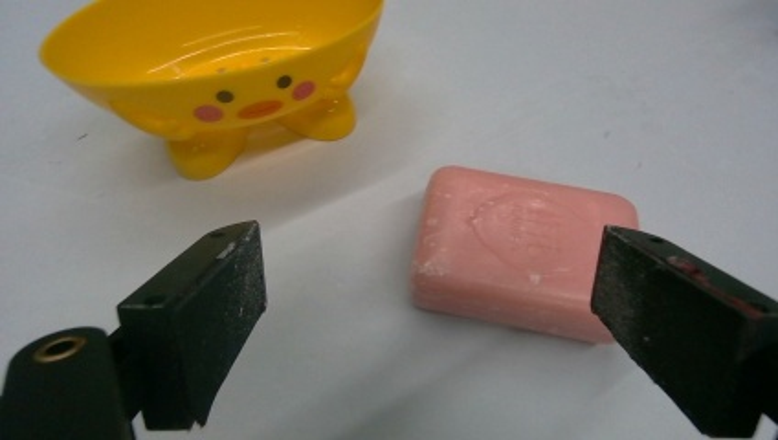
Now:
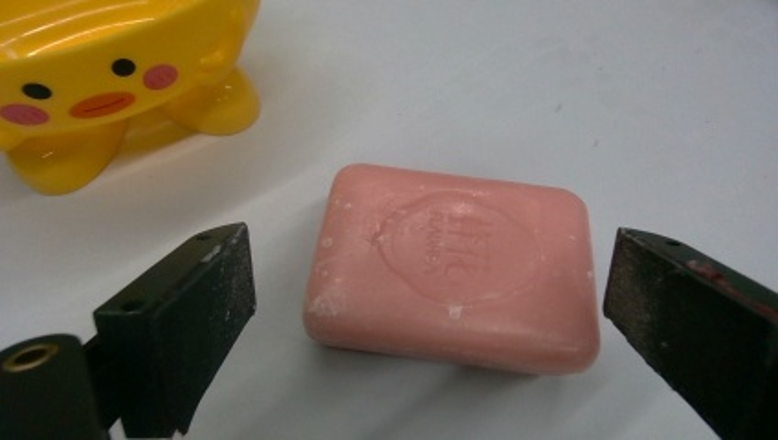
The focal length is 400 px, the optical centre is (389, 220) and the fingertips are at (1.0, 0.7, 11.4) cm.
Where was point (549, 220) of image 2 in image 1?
[606, 217]
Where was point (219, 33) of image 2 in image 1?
[347, 60]
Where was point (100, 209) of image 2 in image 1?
[231, 193]
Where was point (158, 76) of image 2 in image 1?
[302, 89]
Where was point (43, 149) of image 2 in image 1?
[199, 142]
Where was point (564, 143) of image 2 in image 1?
[612, 163]
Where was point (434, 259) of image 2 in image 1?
[517, 239]
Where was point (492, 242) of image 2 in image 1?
[562, 230]
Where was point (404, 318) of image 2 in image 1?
[495, 280]
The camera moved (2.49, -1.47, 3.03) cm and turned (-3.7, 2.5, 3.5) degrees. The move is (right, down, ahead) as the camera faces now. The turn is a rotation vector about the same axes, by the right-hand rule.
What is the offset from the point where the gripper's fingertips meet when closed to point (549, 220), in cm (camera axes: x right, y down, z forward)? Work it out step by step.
Same point in image 1: (606, 217)
Lens distortion: small
Corrected for the turn = (606, 217) rotated by (3.7, -2.5, -3.5) degrees = (583, 179)
Shift in y = 179 - 220 = -41 px
Pixels from centre = 179 - 220 = -41 px
Depth = (focal length * move down - pixels from centre * move ahead) / shift = (400 * (-1.47) - (-41) * 3.03) / (-41) = (-588 - (-124.23)) / (-41) = -463.77 / (-41) = 11.3 cm
Right of the camera = (x - centre x) * depth / focal length = (549 - 389) * 11.3 / 400 = 4.5 cm
Down from the camera = (y - centre y) * depth / focal length = (220 - 220) * 11.3 / 400 = 0.0 cm
Offset = (right, down, depth) - fingertips = (4.5, 0.0, 11.3) - (1.0, 0.7, 11.4) = (3.5, -0.7, -0.1) cm
Between the fingers? maybe
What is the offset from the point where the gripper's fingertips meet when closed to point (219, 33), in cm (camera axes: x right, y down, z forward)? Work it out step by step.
Same point in image 1: (347, 60)
Lens distortion: small
Corrected for the turn = (347, 60) rotated by (3.7, -2.5, -3.5) degrees = (317, 32)
Shift in x = 317 - 219 = 98 px
Pixels from centre = 317 - 389 = -72 px
Depth = (focal length * move right - pixels from centre * move ahead) / shift = (400 * 2.49 - (-72) * 3.03) / 98 = (996 - (-218.16)) / 98 = 1214.16 / 98 = 12.4 cm
Right of the camera = (x - centre x) * depth / focal length = (219 - 389) * 12.4 / 400 = -5.3 cm
Down from the camera = (y - centre y) * depth / focal length = (33 - 220) * 12.4 / 400 = -5.8 cm
Offset = (right, down, depth) - fingertips = (-5.3, -5.8, 12.4) - (1.0, 0.7, 11.4) = (-6.3, -6.5, 1.0) cm
Between the fingers? no
